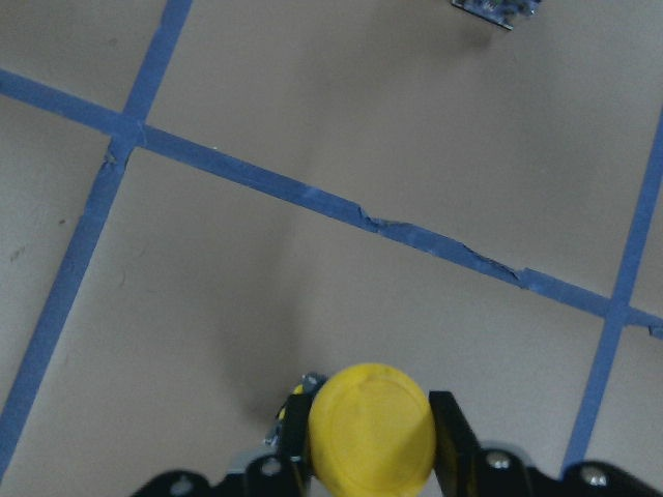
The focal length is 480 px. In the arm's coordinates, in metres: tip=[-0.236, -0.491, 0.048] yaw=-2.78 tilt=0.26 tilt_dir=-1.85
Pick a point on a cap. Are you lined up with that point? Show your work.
Cap: at (371, 441)
Going straight down, the gripper lands at: (369, 423)
Offset right in the image ≈ -0.005 m
Offset up in the image ≈ 0.002 m
Image right, in the arm's axes = (cos(yaw), sin(yaw)) = (cos(-2.78), sin(-2.78)) = (-0.935, -0.354)
Image up, in the arm's axes = (-sin(yaw), cos(yaw)) = (0.354, -0.935)
Move = offset right · image right + offset up · image up = -0.005 · (-0.935, -0.354) + 0.002 · (0.354, -0.935) = (0.005, 0.000) m
New position = tip + move = (-0.236, -0.491) + (0.005, 0.000) = (-0.231, -0.491) m
Distance to move = √(0.005² + 0.000²) = 0.005 m
Lined up (within 0.02 m)? 0.005 < 0.02, so yes
